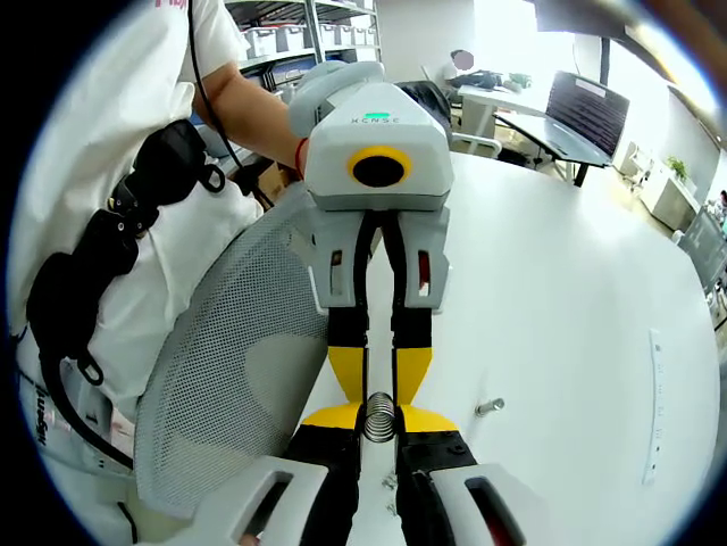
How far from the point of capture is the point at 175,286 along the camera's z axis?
0.487 ft

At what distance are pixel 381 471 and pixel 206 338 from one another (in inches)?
9.46

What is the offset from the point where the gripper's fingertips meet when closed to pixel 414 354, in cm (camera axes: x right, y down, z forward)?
(1.7, -2.7, 0.2)

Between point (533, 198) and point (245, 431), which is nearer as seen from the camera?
point (245, 431)

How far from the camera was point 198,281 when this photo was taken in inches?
7.56

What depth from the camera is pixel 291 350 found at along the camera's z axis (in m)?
0.295

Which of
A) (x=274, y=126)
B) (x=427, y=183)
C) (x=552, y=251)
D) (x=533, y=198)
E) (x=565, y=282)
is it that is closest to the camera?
(x=427, y=183)

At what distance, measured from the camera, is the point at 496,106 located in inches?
49.76

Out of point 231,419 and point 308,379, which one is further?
point 308,379

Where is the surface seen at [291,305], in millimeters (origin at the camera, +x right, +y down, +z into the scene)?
(-107, 18, 298)

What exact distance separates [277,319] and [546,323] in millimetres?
368

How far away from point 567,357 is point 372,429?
30.9 centimetres

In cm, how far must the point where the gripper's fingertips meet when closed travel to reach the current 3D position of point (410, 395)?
1.7

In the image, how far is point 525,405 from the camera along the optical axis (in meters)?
0.227

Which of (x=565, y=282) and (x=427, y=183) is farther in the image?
(x=565, y=282)

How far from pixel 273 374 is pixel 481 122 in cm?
209.0

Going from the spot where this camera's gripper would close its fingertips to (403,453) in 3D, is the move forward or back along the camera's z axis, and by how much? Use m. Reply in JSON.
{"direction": "back", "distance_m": 0.058}

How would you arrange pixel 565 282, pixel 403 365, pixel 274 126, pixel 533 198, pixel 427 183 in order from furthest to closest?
pixel 533 198
pixel 565 282
pixel 274 126
pixel 403 365
pixel 427 183

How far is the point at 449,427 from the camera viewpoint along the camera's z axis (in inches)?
3.18

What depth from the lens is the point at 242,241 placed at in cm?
24.6

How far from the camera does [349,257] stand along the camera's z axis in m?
0.136

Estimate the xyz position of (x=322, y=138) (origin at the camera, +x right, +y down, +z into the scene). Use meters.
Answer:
(-0.021, -0.061, 0.081)

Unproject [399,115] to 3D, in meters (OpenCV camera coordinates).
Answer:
(0.010, -0.069, 0.076)

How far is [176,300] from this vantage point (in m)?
0.152

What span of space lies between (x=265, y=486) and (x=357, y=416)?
0.054 m

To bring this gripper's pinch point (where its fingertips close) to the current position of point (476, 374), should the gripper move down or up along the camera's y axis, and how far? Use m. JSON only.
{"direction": "down", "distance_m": 0.039}

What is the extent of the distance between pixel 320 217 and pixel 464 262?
0.905 ft
